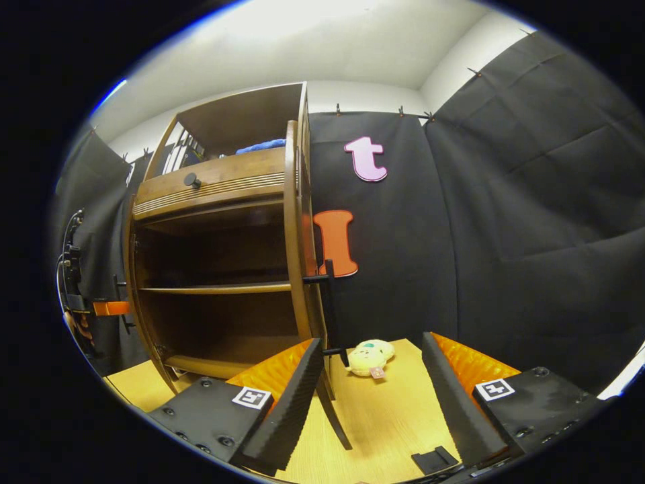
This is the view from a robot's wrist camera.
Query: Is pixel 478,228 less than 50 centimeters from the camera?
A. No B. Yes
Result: A.
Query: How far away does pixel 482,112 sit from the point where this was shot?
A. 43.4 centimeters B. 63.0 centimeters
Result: B.
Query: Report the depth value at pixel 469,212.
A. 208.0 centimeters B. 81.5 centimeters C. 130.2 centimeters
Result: B.
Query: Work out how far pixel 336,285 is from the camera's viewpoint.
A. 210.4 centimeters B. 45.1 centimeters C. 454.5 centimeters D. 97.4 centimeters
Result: D.
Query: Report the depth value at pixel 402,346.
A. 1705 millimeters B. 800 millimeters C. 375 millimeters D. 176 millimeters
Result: B.
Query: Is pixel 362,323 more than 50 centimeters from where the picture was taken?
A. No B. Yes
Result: B.
